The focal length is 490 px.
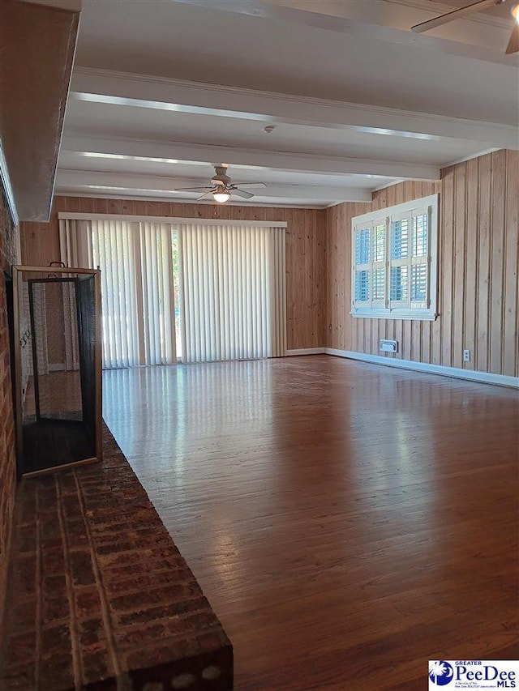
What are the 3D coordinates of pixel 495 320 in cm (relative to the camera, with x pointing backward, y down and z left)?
(-616, -31, -296)

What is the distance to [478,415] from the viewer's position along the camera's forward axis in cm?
470

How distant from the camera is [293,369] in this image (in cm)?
800

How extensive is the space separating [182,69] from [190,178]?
145 inches

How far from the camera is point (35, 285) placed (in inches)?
107

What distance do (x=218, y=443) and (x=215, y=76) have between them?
2875 mm

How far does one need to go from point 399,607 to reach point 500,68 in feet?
12.9

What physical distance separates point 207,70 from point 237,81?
300 millimetres

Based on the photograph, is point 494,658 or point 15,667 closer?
point 15,667

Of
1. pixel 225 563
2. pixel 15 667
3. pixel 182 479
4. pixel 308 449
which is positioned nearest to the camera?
pixel 15 667

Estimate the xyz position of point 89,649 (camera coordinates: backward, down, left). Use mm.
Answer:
(-1329, 820, 458)

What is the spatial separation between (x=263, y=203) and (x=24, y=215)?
17.1ft

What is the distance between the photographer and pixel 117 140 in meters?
5.29

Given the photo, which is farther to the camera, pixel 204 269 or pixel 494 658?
pixel 204 269

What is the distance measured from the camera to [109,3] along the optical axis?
2838mm

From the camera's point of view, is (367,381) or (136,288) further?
(136,288)

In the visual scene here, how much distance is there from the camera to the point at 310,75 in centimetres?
387

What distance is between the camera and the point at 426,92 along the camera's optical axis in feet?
14.0

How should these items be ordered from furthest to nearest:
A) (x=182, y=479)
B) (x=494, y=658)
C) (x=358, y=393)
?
(x=358, y=393)
(x=182, y=479)
(x=494, y=658)

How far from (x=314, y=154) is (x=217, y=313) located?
12.3ft

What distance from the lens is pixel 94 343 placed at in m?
2.93

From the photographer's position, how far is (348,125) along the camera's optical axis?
14.9 feet

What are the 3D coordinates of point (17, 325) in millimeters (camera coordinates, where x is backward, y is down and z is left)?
(-2488, -102, 1222)
